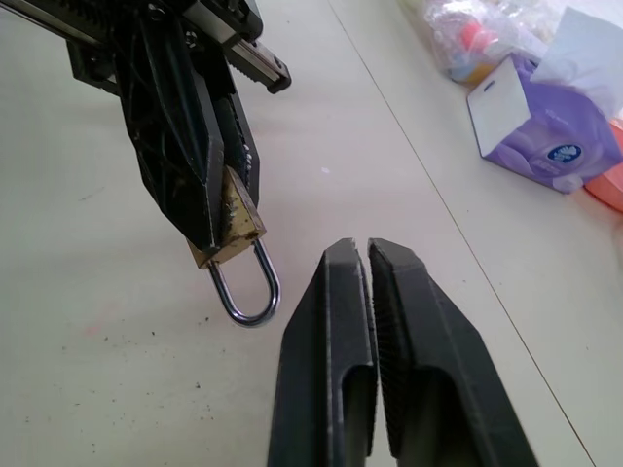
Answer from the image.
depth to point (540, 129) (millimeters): 306
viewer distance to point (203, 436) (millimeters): 157
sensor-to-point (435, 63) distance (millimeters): 397
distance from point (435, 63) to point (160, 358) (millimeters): 381
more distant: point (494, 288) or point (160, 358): point (494, 288)
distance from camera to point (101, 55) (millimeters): 120
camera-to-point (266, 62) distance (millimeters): 152
